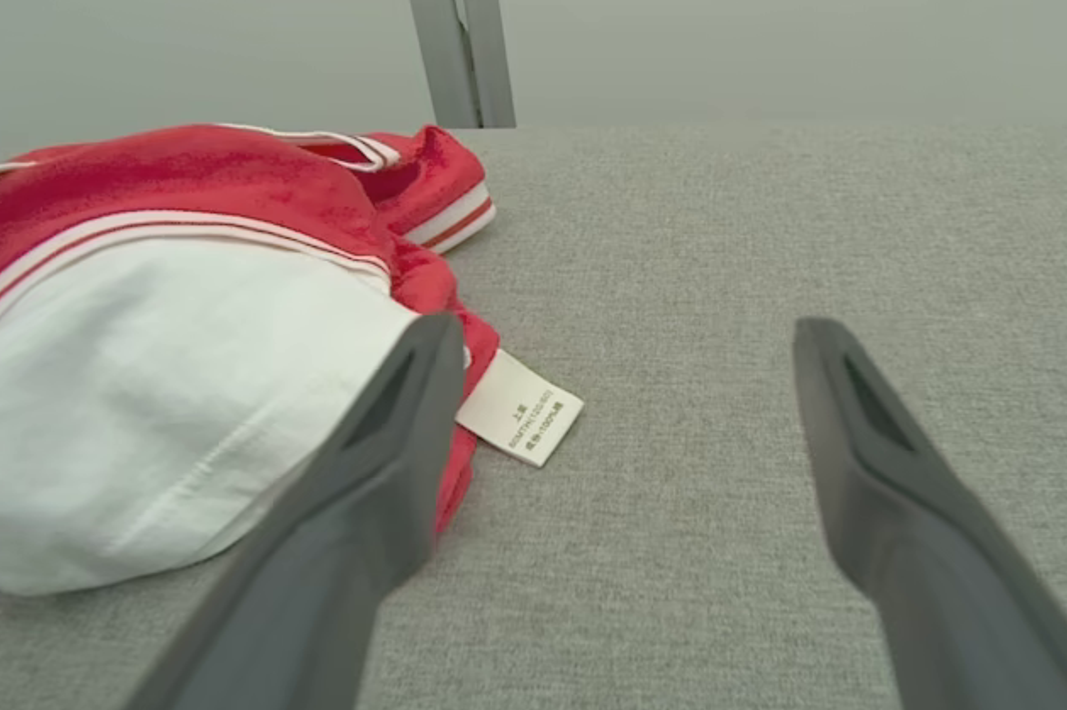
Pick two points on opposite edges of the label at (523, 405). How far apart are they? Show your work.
Physical span ≈ 2.7 cm
Opposite edges: (495, 450), (541, 378)
Apparent span = sqrt((541 - 495)^2 + (450 - 378)^2) = 85 px
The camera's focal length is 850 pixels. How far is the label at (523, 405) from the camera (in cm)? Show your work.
Depth = focal length * physical span / apparent span = 850 * 2.7 / 85 = 27.0 cm
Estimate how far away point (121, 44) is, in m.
0.774
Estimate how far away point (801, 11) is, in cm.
70.4
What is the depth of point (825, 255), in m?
0.323
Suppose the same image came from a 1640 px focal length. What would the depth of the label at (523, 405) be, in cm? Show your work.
Depth = focal length * physical span / apparent span = 1640 * 2.7 / 85 = 52.1 cm
